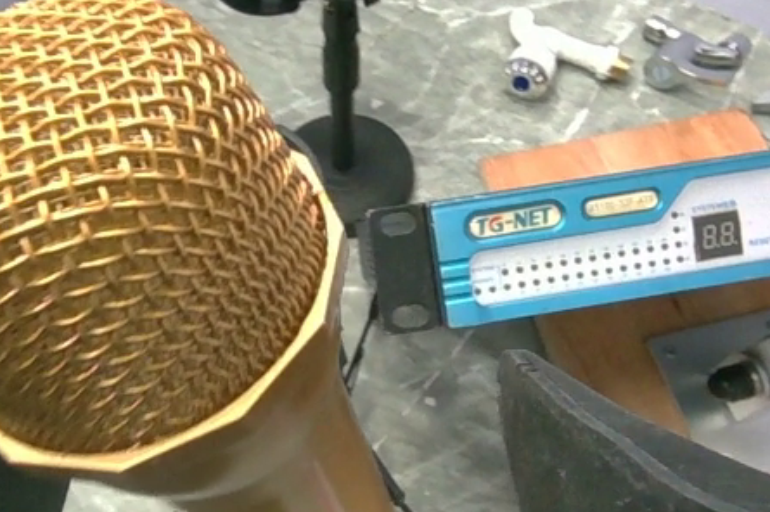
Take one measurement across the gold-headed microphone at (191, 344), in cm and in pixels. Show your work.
True span ≈ 4.3 cm
Endpoints: (8, 460), (345, 248)
Apparent span = √((345 - 8)² + (460 - 248)²) = 398 px
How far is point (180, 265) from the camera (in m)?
0.072
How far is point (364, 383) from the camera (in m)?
0.515
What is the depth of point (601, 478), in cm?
9.4
